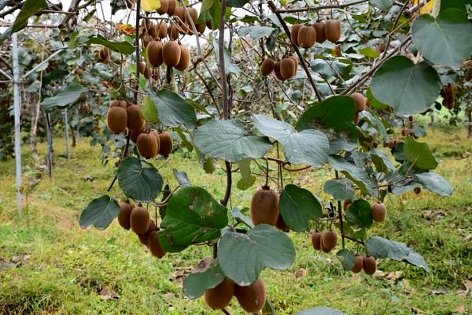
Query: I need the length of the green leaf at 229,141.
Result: 13 cm.
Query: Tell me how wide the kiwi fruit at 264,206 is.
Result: 5 cm.
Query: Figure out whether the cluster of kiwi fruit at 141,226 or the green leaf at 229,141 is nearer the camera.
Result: The green leaf.
